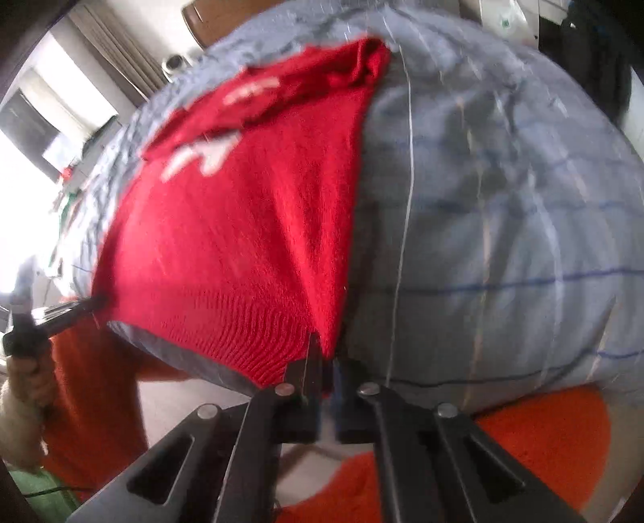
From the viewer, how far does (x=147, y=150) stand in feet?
0.929

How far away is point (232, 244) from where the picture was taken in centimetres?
15.4

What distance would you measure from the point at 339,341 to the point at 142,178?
0.358 meters

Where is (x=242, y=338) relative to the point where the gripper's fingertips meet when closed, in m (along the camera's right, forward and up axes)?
(-0.049, 0.005, 0.000)

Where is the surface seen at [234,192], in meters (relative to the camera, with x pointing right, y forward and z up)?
(-0.067, 0.168, 0.062)

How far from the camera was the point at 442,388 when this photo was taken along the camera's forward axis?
100 mm

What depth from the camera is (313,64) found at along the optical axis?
0.183 meters

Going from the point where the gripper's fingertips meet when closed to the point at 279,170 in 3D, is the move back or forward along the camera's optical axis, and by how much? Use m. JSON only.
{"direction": "forward", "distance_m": 0.032}

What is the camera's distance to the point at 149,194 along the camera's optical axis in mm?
232

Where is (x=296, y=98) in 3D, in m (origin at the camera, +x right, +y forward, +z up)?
(-0.029, 0.196, 0.175)

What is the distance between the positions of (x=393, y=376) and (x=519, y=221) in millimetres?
114

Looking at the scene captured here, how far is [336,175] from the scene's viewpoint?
144 mm

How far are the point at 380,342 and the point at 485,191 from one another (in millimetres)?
110

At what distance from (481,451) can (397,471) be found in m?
0.028

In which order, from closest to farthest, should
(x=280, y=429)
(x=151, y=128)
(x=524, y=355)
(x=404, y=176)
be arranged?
(x=280, y=429)
(x=524, y=355)
(x=404, y=176)
(x=151, y=128)

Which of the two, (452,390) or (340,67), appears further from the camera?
(340,67)

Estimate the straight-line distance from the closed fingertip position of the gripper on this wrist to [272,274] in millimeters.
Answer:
50

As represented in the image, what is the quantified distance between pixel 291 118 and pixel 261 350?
190mm

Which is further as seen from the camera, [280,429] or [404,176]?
[404,176]

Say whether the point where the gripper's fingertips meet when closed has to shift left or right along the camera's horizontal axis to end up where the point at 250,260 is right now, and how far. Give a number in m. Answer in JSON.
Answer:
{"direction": "left", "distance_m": 0.047}

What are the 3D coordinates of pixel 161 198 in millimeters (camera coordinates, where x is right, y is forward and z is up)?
(-174, 212, 83)

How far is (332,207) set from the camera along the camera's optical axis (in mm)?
137

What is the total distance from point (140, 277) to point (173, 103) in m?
0.592

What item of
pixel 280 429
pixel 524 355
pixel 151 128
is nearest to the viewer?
pixel 280 429

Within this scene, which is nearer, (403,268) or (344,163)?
(403,268)

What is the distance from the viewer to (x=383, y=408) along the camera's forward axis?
0.069 meters

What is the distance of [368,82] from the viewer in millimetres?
176
